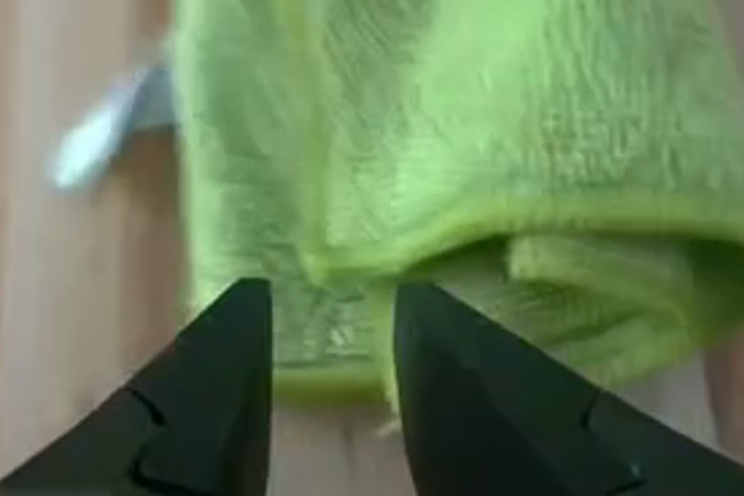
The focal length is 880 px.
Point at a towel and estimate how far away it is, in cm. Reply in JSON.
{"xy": [467, 125], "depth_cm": 13.3}
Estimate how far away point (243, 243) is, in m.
0.16
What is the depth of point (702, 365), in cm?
15.4
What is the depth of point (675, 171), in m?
0.12
